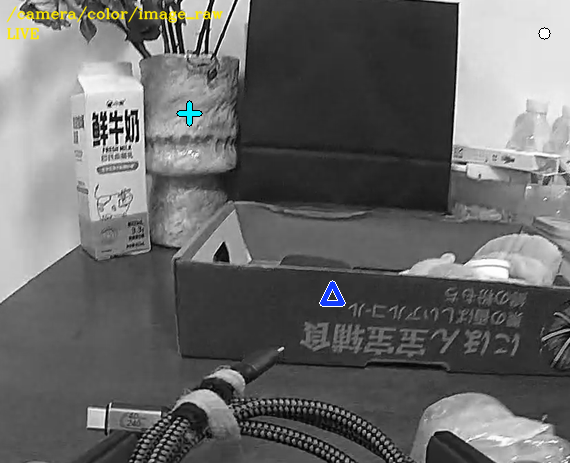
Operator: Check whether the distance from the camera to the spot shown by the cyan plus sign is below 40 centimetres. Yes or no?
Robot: No.
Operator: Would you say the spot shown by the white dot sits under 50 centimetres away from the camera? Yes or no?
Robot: No.
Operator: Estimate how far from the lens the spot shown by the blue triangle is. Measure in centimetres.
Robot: 33.1
